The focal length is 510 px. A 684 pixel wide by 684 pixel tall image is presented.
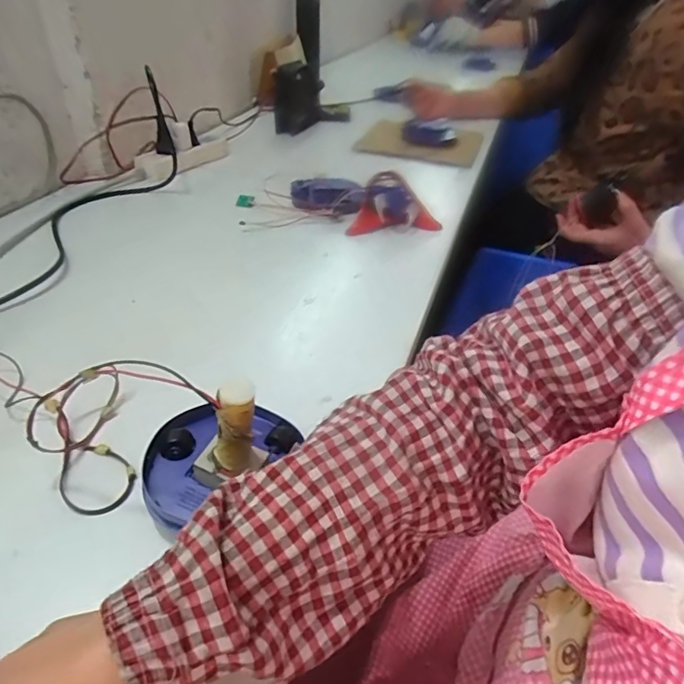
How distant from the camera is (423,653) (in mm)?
473

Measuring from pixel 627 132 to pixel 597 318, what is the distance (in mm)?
788

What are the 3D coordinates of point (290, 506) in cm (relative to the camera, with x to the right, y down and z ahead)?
(-2.5, 8.1, 25.2)

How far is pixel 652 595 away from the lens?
0.726 ft

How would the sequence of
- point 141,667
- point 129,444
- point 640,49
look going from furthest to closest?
point 640,49
point 129,444
point 141,667

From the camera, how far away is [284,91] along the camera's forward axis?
98.3cm

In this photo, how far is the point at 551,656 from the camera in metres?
0.30

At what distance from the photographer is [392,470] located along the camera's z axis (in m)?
0.26

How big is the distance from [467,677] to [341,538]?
0.24 m

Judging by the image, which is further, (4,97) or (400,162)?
(400,162)

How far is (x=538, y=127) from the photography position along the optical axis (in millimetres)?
1168

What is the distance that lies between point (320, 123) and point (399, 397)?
3.025 ft

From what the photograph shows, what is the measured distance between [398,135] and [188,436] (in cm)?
86.3

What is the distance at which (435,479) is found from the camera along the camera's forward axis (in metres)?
0.28

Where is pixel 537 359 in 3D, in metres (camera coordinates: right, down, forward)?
(0.102, 0.009, 0.265)

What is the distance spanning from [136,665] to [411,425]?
0.536 feet

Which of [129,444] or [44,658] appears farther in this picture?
[129,444]

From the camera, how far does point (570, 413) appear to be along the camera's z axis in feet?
0.90

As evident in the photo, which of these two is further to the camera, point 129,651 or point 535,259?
point 535,259

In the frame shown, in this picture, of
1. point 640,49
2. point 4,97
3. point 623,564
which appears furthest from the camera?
point 640,49

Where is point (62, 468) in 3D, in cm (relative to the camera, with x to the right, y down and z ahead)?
(-20.4, 9.3, 37.1)

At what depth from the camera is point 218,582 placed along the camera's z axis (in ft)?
0.73

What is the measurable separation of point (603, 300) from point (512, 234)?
1.06 metres
